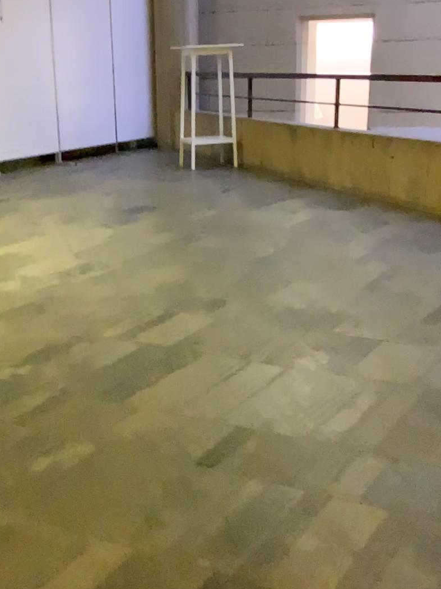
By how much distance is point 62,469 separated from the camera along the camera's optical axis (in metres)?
2.39

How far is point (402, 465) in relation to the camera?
8.00 feet

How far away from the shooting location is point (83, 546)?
2020mm

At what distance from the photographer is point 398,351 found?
338 cm

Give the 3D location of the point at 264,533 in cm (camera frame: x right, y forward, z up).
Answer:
(10, 208, -56)

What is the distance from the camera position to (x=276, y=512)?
7.17ft

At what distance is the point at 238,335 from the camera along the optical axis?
3568mm

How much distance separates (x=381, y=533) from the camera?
2.08 meters

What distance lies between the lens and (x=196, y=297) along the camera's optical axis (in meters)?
4.13

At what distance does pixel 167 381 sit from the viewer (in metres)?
3.05
